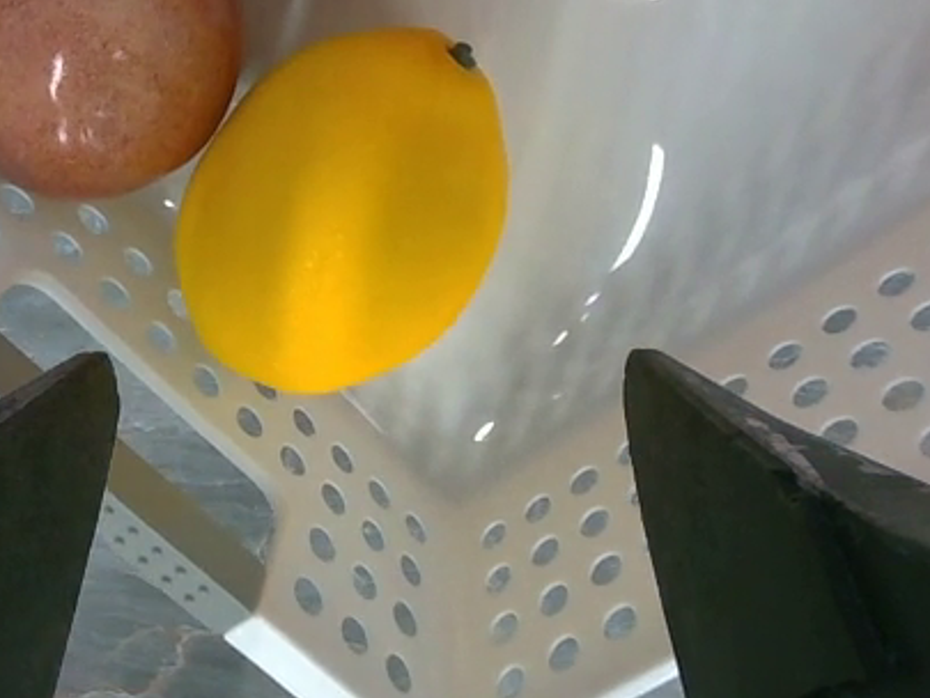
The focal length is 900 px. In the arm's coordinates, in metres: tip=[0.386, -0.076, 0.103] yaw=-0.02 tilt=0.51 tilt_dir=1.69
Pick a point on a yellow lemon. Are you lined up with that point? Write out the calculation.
Yellow lemon: at (347, 196)
Where the gripper would land: (374, 309)
Error right in the picture ≈ -0.004 m
Error up in the picture ≈ 0.023 m
Picture right, in the arm's axes = (cos(yaw), sin(yaw)) = (cos(-0.02), sin(-0.02)) = (1.000, -0.020)
Picture up, in the arm's axes = (-sin(yaw), cos(yaw)) = (0.020, 1.000)
Move = error right × picture right + error up × picture up = -0.004 × (1.000, -0.020) + 0.023 × (0.020, 1.000) = (-0.004, 0.023) m
Goal = tip + move = (0.386, -0.076) + (-0.004, 0.023) = (0.382, -0.053) m
Length of the move = √((-0.004)² + 0.023²) = 0.023 m
Lined up (within 0.02 m)? 0.023 ≥ 0.02, so no
